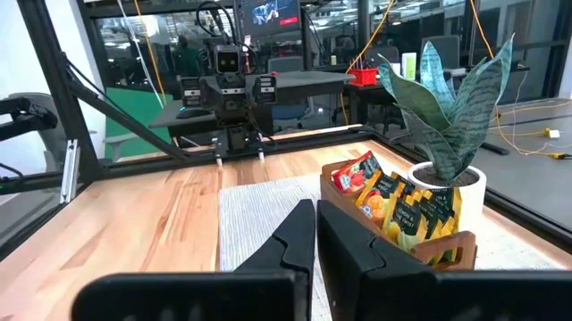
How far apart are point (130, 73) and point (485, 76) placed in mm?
4007

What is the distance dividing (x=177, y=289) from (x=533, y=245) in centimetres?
43.9

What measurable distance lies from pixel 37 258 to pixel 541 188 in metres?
2.787

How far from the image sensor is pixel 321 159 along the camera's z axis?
0.669 m

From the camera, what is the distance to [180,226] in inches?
17.62

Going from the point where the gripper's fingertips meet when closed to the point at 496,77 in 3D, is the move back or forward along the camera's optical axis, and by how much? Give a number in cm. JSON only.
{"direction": "forward", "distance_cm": 18.2}

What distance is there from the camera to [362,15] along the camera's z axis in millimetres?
3473

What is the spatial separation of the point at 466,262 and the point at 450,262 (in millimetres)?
17

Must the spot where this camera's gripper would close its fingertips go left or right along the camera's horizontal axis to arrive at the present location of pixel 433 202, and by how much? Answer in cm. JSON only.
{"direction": "right", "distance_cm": 14.6}

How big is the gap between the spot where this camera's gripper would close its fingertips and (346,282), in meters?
0.041

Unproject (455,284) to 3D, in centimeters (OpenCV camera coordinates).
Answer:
(2.0, 1.5, 3.4)

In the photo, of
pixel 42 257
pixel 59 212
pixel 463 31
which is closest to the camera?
pixel 42 257

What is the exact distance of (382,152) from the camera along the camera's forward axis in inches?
26.82

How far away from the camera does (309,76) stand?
1.302m

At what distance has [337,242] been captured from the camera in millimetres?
75

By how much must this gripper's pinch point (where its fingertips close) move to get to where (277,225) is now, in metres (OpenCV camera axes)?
(-0.031, 0.076, 0.320)

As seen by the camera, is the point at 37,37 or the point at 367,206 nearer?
the point at 367,206

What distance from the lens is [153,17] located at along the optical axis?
11.389 feet

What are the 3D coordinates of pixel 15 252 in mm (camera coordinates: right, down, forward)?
(-401, 133, 417)

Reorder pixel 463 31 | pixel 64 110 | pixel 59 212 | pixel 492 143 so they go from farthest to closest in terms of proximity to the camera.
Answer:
pixel 463 31 > pixel 492 143 > pixel 64 110 > pixel 59 212

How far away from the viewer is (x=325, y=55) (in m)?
3.666

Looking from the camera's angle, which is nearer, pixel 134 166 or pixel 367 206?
pixel 367 206

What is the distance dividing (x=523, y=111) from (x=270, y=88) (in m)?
4.655

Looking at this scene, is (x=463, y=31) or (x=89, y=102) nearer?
(x=89, y=102)

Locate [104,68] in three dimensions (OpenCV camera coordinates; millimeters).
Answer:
(-2226, -1112, 3404)

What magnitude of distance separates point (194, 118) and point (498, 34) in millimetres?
4744

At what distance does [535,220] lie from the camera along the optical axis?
360 mm
